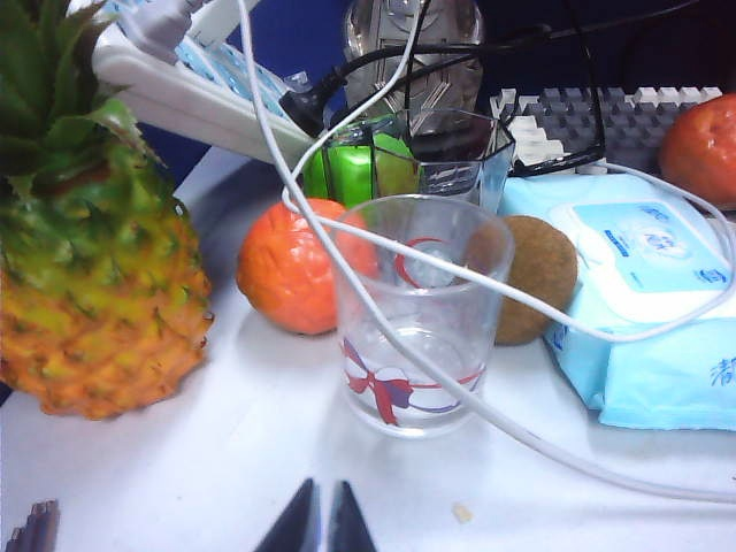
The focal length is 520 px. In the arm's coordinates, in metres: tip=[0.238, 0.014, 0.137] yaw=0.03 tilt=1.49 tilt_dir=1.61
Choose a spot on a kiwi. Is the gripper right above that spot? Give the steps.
Kiwi: at (535, 276)
Going straight down, the gripper lands: below the picture
Error right in the picture ~ 0.083 m
Error up in the picture ~ 0.162 m
Picture right, in the arm's axes = (cos(yaw), sin(yaw)) = (cos(0.03), sin(0.03)) = (1.000, 0.030)
Picture up, in the arm's axes = (-sin(yaw), cos(yaw)) = (-0.030, 1.000)
Move = error right * picture right + error up * picture up = 0.083 * (1.000, 0.030) + 0.162 * (-0.030, 1.000) = (0.078, 0.164) m
Target = tip + move = (0.238, 0.014) + (0.078, 0.164) = (0.316, 0.178) m
Distance to move = sqrt(0.078**2 + 0.164**2) = 0.182 m
Lined up (within 0.02 m)? 0.182 >= 0.02, so no
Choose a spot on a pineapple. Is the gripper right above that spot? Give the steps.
Pineapple: at (92, 252)
Going straight down, the gripper lands: below the picture
Error right in the picture ~ -0.105 m
Error up in the picture ~ 0.118 m
Picture right, in the arm's axes = (cos(yaw), sin(yaw)) = (cos(0.03), sin(0.03)) = (1.000, 0.030)
Picture up, in the arm's axes = (-sin(yaw), cos(yaw)) = (-0.030, 1.000)
Move = error right * picture right + error up * picture up = -0.105 * (1.000, 0.030) + 0.118 * (-0.030, 1.000) = (-0.109, 0.115) m
Target = tip + move = (0.238, 0.014) + (-0.109, 0.115) = (0.129, 0.129) m
Distance to move = sqrt((-0.109)**2 + 0.115**2) = 0.158 m
Lined up (within 0.02 m)? 0.158 >= 0.02, so no
